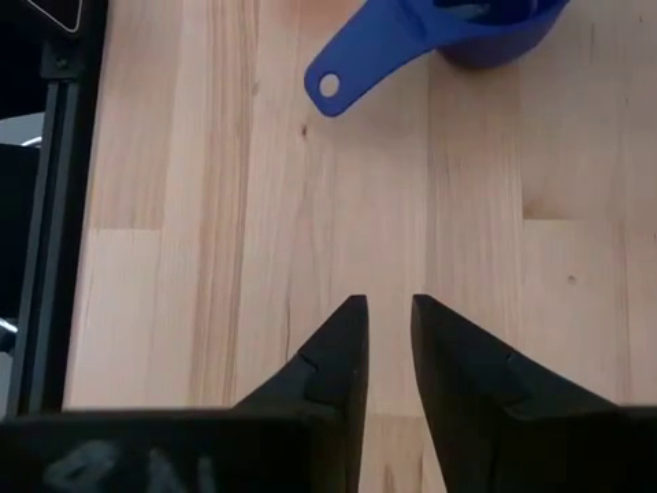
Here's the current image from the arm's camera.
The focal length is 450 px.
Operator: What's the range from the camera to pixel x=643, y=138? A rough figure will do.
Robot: 8 in
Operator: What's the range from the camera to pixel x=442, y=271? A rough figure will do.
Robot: 8 in
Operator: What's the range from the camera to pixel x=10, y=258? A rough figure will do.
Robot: 13 in
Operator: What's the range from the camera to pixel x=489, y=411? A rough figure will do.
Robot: 2 in
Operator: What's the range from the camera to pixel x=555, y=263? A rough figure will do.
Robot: 8 in
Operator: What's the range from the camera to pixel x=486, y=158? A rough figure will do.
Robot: 8 in
